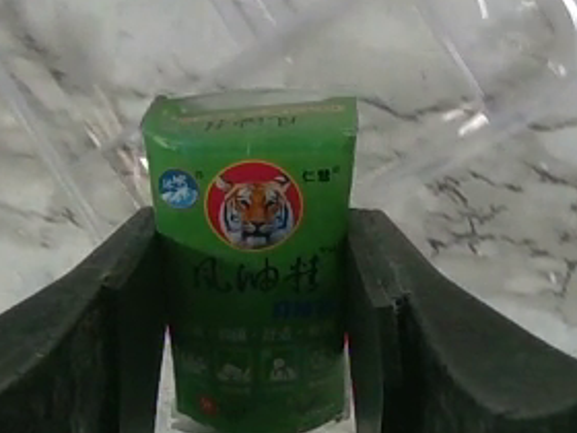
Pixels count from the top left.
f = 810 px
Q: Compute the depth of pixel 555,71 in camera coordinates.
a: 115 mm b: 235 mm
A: b
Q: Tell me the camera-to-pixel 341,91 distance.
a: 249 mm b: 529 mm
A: a
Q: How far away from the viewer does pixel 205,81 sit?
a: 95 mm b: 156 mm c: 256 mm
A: c
